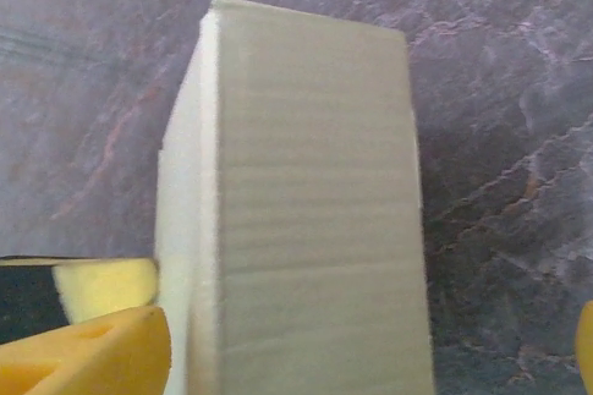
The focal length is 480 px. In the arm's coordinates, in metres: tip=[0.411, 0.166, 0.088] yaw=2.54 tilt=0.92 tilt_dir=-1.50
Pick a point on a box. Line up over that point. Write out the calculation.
Box: pixel (303, 247)
Where the gripper would land: (371, 325)
Error right in the picture ≈ 0.001 m
Error up in the picture ≈ 0.015 m
Picture right, in the arm's axes = (cos(yaw), sin(yaw)) = (cos(2.54), sin(2.54)) = (-0.824, 0.566)
Picture up, in the arm's axes = (-sin(yaw), cos(yaw)) = (-0.566, -0.824)
Move = error right × picture right + error up × picture up = 0.001 × (-0.824, 0.566) + 0.015 × (-0.566, -0.824) = (-0.009, -0.012) m
Goal = tip + move = (0.411, 0.166) + (-0.009, -0.012) = (0.402, 0.154) m
Distance to move = √((-0.009)² + (-0.012)²) = 0.015 m
Lined up before moving (within 0.02 m)? 0.015 < 0.02, so yes
